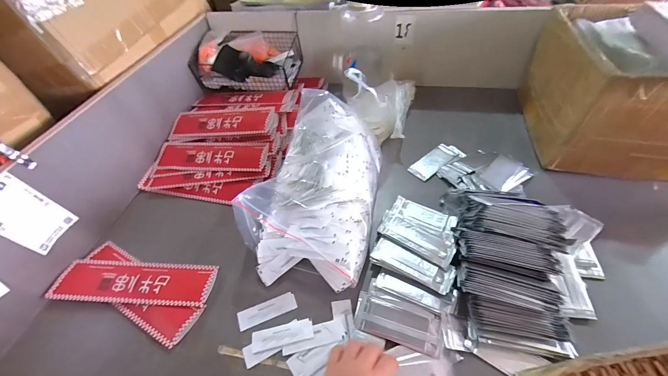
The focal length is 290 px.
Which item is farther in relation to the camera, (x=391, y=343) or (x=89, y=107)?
(x=89, y=107)

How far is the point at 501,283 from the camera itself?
1.327ft

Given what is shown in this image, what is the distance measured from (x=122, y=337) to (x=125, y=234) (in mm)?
202

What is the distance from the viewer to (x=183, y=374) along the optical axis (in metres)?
0.42

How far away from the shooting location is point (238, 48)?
771 mm

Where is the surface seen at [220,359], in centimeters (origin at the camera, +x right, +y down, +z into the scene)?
(-16.7, 25.1, 42.6)

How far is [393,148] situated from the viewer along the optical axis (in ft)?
2.25

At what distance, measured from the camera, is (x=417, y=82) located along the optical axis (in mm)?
860

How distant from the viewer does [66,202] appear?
1.698 feet

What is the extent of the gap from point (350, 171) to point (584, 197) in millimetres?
477

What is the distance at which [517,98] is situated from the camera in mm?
738

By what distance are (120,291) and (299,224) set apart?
32.4cm

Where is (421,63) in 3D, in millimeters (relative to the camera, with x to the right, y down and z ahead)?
(247, -349, 820)

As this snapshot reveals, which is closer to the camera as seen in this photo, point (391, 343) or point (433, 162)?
point (391, 343)

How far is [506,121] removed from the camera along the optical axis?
0.73 meters

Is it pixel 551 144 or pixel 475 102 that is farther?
pixel 475 102

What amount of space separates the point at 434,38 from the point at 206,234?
0.74 m

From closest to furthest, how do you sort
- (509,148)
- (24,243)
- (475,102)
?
(24,243) < (509,148) < (475,102)

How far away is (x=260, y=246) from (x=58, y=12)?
510 mm

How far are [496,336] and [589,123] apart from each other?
1.329 feet

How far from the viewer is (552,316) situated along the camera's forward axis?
397 mm

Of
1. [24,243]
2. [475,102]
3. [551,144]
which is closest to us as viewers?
[24,243]

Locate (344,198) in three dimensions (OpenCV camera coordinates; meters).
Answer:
(0.019, 0.019, 0.505)
